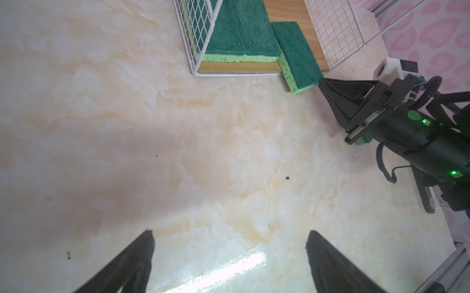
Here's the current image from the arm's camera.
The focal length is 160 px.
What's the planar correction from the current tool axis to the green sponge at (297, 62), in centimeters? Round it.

Right 12 cm, up 8 cm.

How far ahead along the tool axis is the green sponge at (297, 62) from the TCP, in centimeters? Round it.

25 cm.

